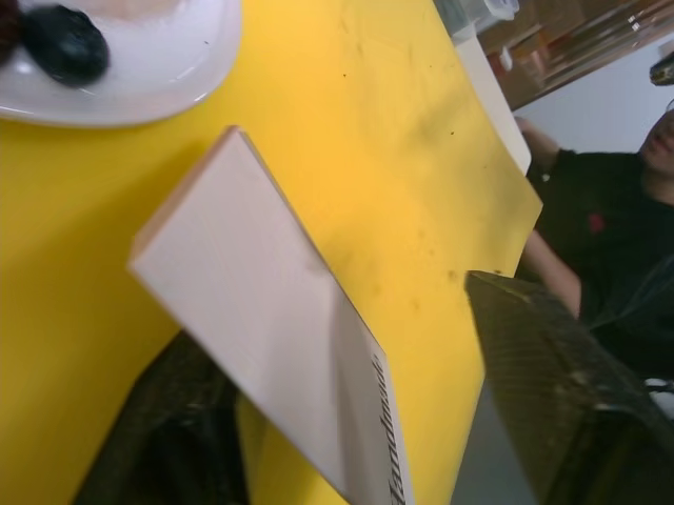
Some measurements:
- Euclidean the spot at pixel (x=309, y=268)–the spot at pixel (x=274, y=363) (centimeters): 3.7
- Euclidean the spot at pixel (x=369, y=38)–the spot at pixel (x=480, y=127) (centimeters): 15.4
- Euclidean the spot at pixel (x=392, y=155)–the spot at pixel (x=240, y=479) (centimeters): 17.2
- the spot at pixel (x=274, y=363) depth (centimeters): 6.5
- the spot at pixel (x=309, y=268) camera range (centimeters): 9.9
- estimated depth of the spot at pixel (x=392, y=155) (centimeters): 20.8
